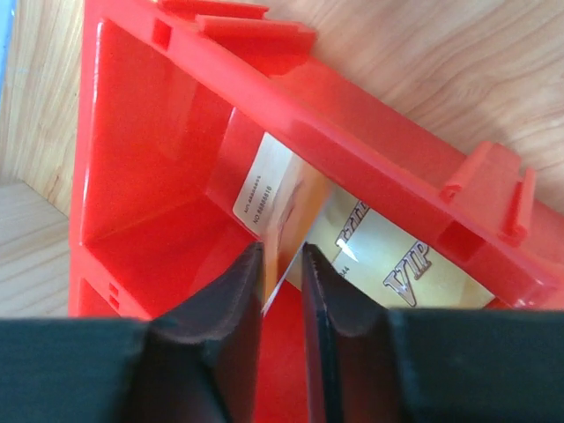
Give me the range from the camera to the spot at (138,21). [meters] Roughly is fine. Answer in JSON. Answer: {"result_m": 0.10}
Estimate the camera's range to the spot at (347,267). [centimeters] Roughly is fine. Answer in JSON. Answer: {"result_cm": 17}
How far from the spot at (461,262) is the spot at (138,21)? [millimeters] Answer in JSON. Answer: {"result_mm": 103}
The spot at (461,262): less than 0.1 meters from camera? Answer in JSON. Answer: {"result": true}
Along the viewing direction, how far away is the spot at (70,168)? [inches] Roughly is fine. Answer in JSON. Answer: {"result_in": 12}
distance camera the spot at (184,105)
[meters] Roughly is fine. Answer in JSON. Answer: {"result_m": 0.16}
